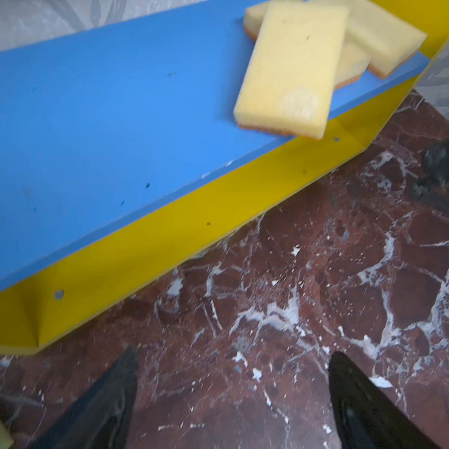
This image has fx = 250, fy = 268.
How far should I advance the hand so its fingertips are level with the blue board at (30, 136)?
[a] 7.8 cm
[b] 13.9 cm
b
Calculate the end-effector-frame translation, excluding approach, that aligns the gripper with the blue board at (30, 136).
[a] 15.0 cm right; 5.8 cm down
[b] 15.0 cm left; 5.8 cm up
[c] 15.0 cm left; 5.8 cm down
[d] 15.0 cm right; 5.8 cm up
b
